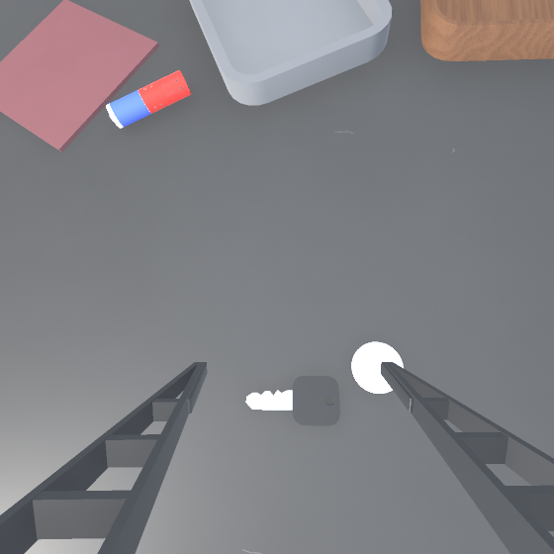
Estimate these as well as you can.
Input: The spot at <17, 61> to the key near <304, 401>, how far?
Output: 30.2 cm or so.
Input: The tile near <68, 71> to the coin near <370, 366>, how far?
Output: 27.1 cm or so.
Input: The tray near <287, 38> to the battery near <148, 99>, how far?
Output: 9.6 cm or so.
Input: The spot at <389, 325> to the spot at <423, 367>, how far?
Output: 2.3 cm or so.
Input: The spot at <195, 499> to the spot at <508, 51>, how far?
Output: 28.0 cm or so.
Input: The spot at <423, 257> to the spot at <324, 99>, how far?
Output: 11.1 cm or so.
